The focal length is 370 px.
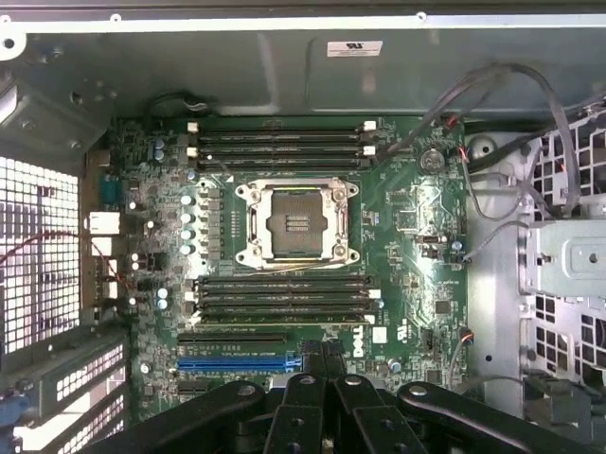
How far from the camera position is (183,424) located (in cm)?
8.2

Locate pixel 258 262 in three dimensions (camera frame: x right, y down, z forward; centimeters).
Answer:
(-3.7, 2.6, 31.2)

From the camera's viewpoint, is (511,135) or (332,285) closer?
(332,285)

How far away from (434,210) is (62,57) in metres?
0.279

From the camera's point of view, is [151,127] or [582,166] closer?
[582,166]

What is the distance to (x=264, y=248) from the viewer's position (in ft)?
1.011

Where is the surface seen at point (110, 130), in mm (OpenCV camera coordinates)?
(-163, -86, 314)

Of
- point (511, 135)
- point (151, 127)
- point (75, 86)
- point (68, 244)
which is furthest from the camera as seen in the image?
point (511, 135)

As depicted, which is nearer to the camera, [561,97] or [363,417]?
[363,417]

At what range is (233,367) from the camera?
0.304 metres

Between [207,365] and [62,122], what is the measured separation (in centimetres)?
20.5

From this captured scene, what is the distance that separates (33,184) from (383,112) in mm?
258

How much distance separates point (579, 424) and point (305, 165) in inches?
10.65

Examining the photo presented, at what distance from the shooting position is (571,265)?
0.774ft

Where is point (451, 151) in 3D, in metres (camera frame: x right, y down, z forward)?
(0.127, -0.068, 0.315)

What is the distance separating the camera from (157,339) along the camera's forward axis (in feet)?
1.025

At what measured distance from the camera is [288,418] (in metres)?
0.082

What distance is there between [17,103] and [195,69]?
99 mm

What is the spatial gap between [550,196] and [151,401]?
1.223 feet

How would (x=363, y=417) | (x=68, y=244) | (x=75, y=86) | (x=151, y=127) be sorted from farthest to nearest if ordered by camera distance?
(x=151, y=127) → (x=68, y=244) → (x=75, y=86) → (x=363, y=417)

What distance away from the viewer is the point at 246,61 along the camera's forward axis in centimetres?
22.5

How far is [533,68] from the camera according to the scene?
8.90 inches

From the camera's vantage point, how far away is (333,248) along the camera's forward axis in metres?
0.307
